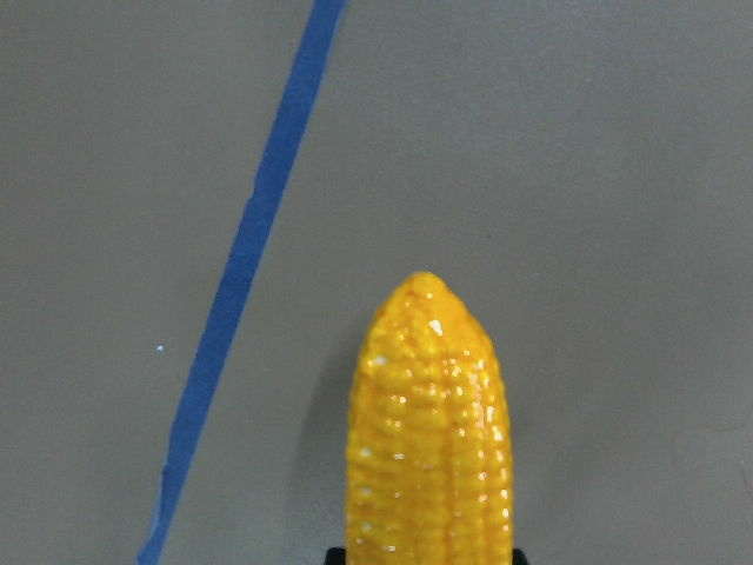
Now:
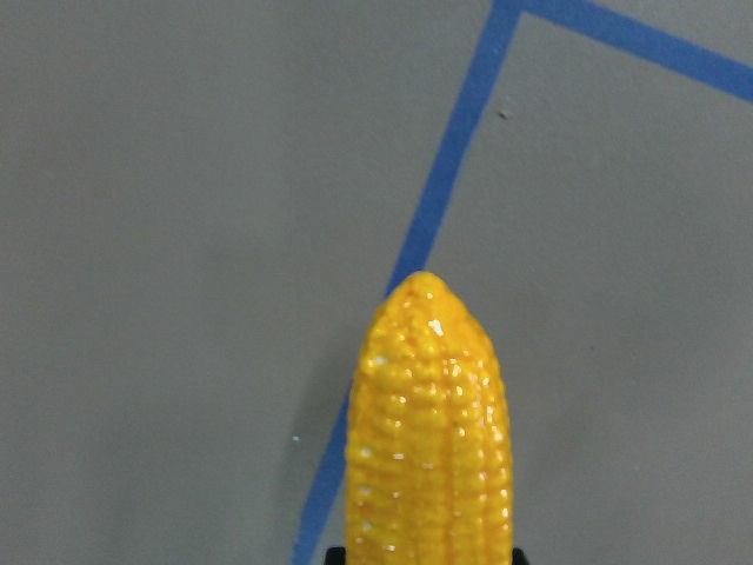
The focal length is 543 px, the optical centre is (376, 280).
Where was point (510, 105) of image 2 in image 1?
out of view
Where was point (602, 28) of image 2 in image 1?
out of view
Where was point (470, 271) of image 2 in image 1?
[351, 153]
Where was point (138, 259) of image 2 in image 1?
out of view
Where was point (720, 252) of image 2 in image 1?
[632, 125]
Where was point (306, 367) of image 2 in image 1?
[173, 271]
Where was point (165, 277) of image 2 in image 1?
[7, 170]
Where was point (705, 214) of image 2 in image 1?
[614, 81]
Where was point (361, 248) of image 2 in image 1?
[227, 130]
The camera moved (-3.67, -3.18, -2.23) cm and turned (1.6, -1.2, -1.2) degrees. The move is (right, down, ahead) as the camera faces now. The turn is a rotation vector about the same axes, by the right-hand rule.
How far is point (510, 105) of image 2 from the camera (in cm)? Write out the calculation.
In image 1: out of view, so can't triangulate
Estimated depth ≈ 18.6 cm
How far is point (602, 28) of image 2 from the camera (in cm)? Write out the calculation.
In image 1: out of view, so can't triangulate
Estimated depth ≈ 18.1 cm
